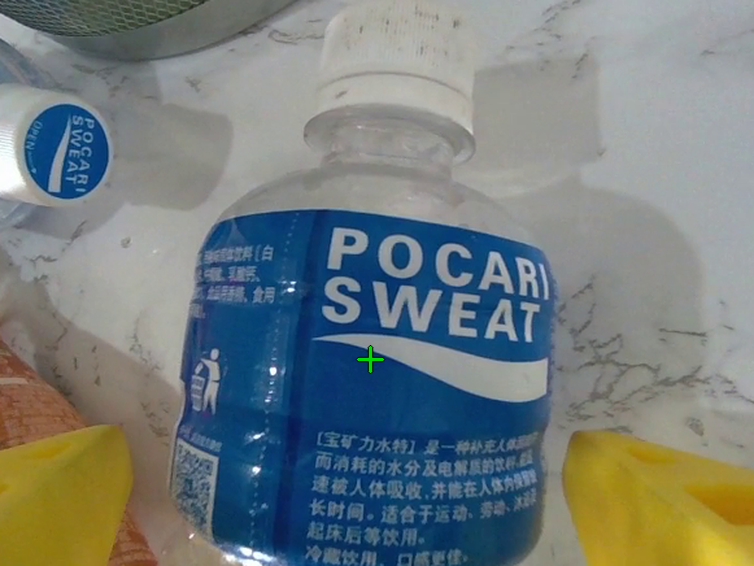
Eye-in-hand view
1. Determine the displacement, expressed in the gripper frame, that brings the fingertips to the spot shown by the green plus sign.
right: 0.3 centimeters / up: 3.4 centimeters / back: 1.8 centimeters
